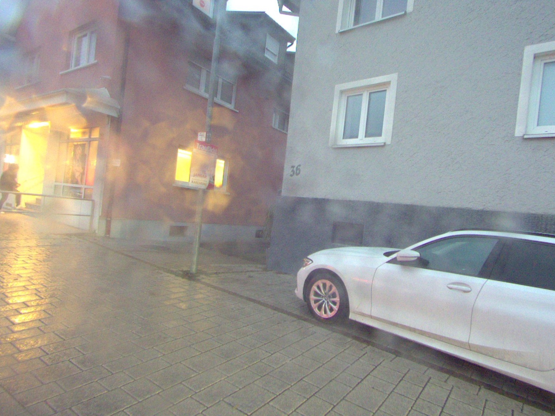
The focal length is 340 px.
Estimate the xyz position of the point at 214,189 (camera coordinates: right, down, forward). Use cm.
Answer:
(-122, -35, 682)

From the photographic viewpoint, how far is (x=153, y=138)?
11015mm

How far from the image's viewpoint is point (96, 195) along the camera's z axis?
32.7ft

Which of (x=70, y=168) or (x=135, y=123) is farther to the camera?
(x=70, y=168)

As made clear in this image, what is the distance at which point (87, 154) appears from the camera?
1045 centimetres

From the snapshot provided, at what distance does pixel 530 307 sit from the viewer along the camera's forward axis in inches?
111

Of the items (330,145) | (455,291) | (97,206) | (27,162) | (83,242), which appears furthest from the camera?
(27,162)

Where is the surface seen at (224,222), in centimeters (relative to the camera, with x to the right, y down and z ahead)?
(-207, 56, 1361)

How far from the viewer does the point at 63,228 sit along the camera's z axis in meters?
10.3

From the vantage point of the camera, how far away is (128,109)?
1031cm

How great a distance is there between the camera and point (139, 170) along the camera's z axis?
10.7m

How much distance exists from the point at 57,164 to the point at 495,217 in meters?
12.6

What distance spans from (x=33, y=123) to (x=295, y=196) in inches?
355

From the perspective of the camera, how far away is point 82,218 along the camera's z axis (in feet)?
34.0

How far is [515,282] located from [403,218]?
2.97 meters

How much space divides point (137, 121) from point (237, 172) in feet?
14.3

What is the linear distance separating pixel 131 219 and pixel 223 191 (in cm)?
389

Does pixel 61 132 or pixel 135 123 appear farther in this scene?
pixel 61 132

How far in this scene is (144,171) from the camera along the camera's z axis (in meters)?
10.9

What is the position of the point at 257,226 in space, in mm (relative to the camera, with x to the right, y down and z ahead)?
(-875, 782, 15148)

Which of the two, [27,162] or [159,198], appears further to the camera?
[27,162]

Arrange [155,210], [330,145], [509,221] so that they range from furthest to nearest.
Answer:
1. [155,210]
2. [330,145]
3. [509,221]

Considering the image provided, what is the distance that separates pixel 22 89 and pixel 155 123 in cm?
736
